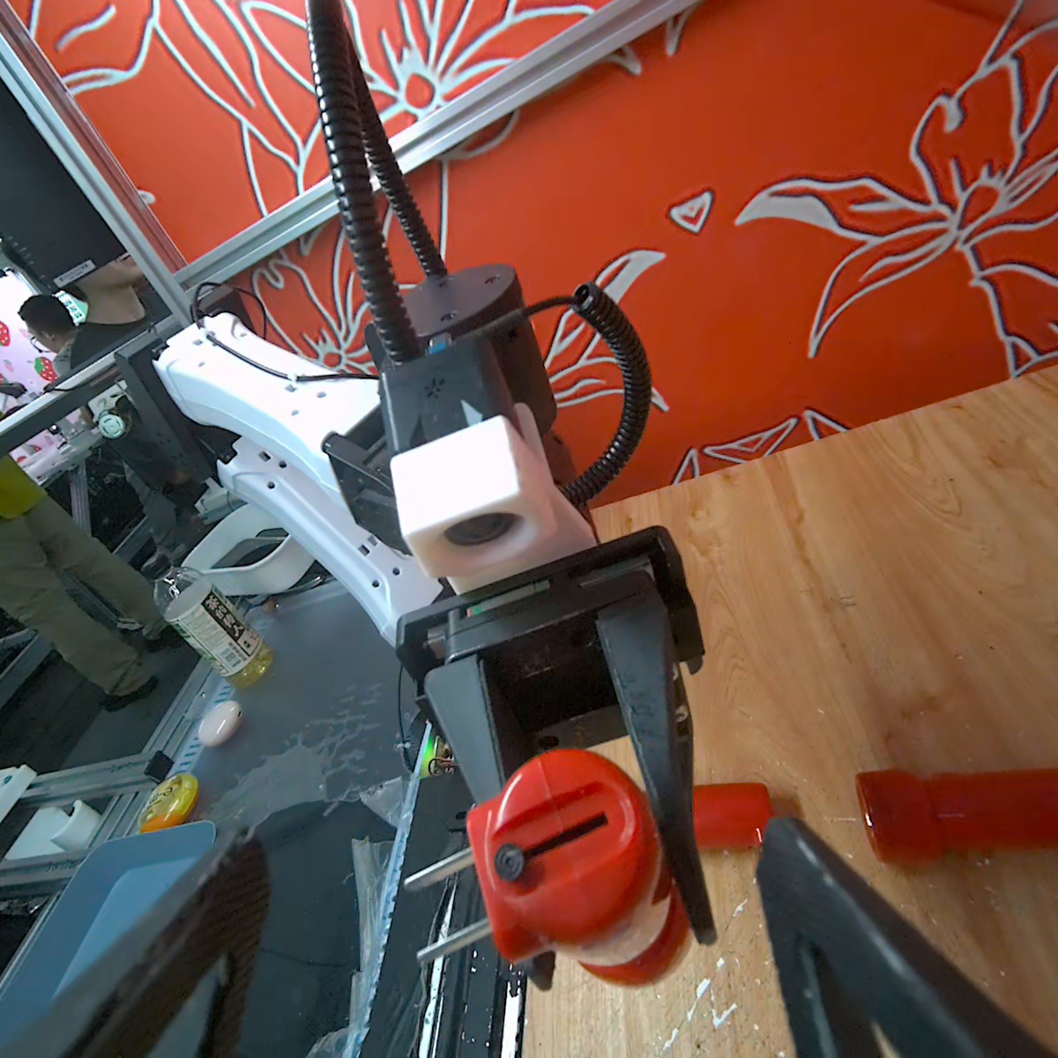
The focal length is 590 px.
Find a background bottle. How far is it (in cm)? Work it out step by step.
Location: (219, 627)
Edge pixels: (166, 577), (262, 676)
Size in pixels = √((262 − 166)² + (676 − 577)²) = 138 px
True size ≈ 16.8 cm
Depth = focal length × true size ÷ size in pixels = 590 × 16.8 ÷ 138 = 71.8 cm
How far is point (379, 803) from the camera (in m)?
0.549
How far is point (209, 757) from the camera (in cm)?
70.7
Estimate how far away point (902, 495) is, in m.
0.554
